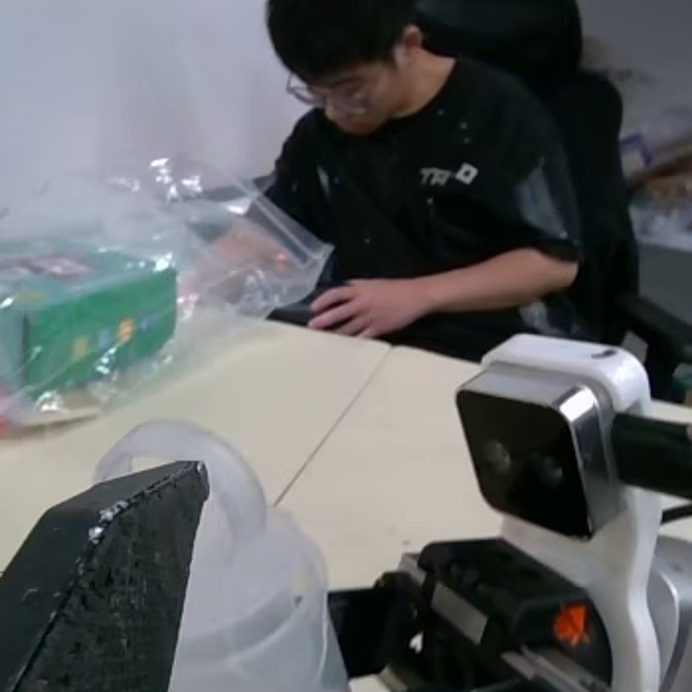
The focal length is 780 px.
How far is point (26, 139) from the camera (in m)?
0.838
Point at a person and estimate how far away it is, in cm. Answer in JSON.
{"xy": [412, 173], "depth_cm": 107.0}
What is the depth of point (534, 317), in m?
1.145
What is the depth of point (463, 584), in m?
0.202
